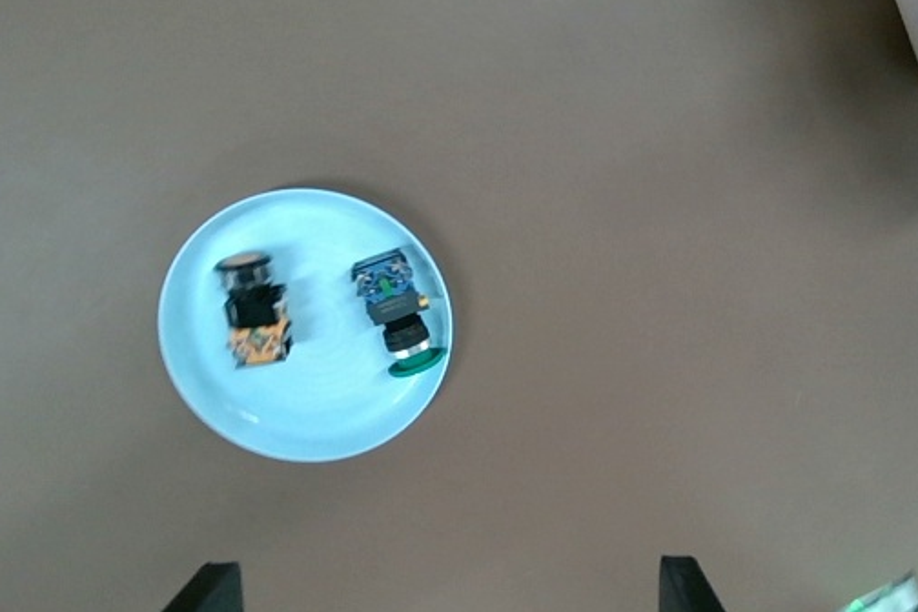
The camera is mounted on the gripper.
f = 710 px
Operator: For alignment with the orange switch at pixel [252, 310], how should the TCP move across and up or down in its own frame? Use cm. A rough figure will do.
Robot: 14 cm left and 4 cm up
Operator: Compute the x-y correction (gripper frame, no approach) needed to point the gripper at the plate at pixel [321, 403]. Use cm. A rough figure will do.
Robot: 11 cm left and 3 cm down
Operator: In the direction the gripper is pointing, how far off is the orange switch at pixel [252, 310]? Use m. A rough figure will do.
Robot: About 0.28 m
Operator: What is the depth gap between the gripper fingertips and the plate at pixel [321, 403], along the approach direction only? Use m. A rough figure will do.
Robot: About 0.32 m
